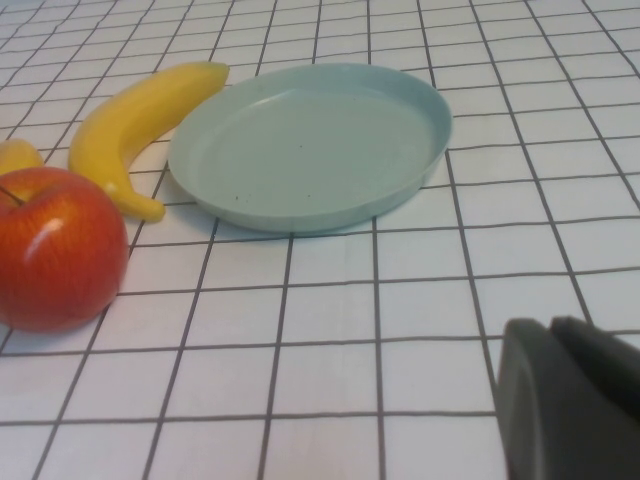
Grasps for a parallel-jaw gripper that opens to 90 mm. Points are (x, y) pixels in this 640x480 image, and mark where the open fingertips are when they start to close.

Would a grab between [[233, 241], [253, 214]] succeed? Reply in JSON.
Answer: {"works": true}

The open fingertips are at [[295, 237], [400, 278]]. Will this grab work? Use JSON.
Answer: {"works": false, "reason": "finger_hits_object"}

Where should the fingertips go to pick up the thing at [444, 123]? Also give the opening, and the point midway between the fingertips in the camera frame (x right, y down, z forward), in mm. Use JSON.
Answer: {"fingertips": [[377, 157], [476, 185]], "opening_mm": 68, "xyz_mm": [66, -51, 374]}

